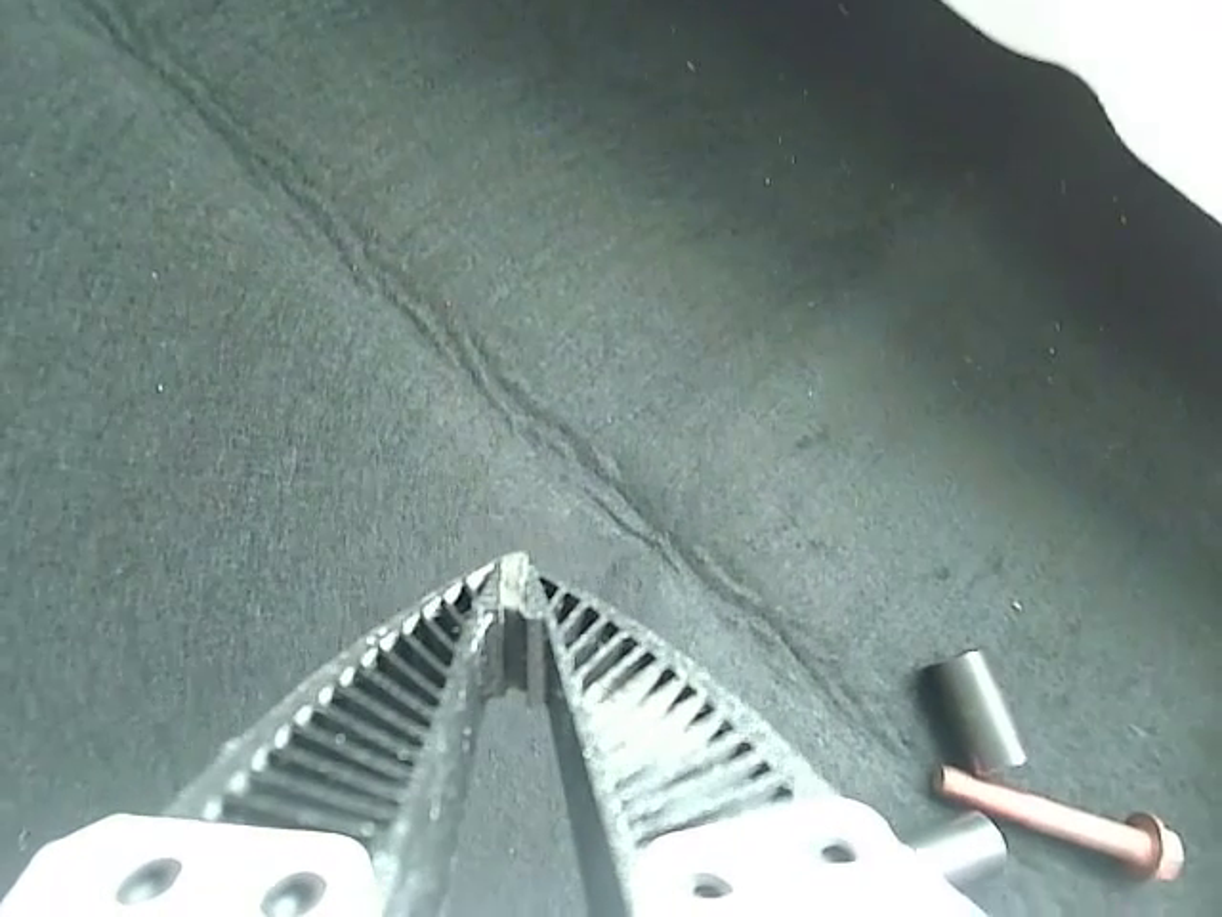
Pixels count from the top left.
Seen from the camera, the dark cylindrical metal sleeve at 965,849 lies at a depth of 225mm.
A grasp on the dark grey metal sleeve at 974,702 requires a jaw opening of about 15mm.
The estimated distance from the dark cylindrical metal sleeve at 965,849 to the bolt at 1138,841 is 57mm.
